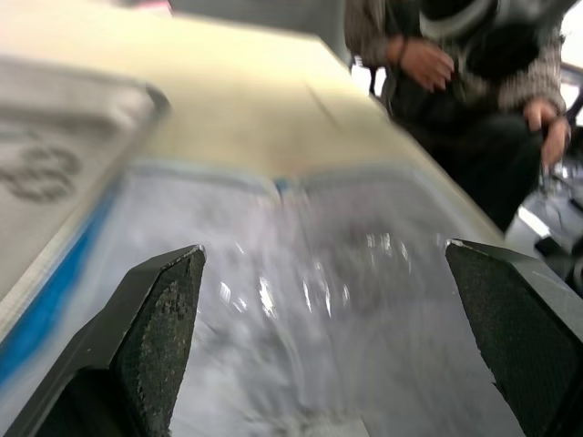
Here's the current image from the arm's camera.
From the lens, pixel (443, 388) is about 12 centimetres away.
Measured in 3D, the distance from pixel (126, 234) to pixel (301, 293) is 8 centimetres.
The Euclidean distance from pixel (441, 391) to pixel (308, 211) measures 11 centimetres.
